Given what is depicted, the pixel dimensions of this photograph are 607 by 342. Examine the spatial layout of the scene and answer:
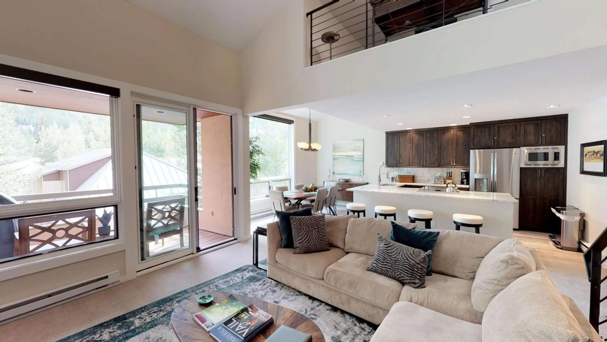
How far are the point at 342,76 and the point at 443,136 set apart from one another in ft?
14.4

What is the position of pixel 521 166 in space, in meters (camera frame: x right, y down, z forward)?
(4.60, -0.10, 5.23)

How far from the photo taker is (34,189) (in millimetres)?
2684

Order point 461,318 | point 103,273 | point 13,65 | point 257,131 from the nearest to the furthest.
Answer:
point 461,318
point 13,65
point 103,273
point 257,131

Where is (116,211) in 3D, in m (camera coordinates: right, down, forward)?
(-2.39, 0.51, 3.17)

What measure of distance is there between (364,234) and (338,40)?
13.0 feet

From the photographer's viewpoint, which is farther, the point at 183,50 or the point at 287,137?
the point at 287,137

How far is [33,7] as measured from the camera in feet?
8.17

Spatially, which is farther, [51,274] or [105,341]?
[51,274]

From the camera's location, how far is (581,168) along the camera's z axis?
4.14m

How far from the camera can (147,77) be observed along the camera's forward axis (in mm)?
3361

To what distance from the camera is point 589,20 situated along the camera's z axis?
2.04m

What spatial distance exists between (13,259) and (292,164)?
245 inches

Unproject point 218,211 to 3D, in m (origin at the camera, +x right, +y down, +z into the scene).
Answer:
(-1.73, 0.82, 5.06)

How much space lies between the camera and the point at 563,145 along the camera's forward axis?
4.88m

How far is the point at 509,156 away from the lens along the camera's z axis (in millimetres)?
5316

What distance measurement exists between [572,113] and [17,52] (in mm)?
8066

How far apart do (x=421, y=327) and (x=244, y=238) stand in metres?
3.76

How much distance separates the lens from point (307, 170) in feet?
28.4

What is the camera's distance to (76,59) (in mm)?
2775

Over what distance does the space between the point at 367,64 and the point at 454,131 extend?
435 cm

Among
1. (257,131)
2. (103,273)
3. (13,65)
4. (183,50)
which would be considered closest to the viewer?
(13,65)

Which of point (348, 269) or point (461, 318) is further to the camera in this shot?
point (348, 269)
